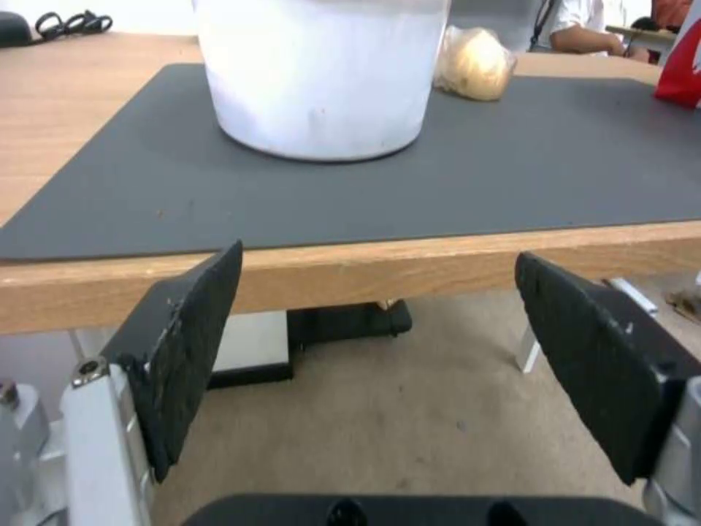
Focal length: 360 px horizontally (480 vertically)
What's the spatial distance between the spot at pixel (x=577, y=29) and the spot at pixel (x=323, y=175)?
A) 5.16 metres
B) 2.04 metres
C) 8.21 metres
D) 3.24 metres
B) 2.04 metres
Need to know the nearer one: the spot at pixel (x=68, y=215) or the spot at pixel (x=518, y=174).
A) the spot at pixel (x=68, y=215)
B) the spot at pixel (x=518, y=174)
A) the spot at pixel (x=68, y=215)
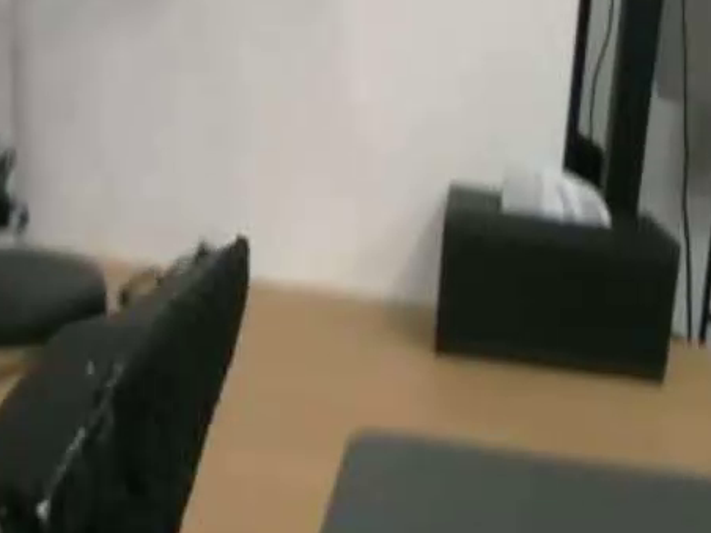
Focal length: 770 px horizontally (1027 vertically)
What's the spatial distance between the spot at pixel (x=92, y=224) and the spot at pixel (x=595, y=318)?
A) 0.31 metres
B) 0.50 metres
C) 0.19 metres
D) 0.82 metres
B) 0.50 metres
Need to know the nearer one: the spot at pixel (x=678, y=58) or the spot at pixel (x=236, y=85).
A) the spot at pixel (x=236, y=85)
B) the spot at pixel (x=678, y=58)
A) the spot at pixel (x=236, y=85)
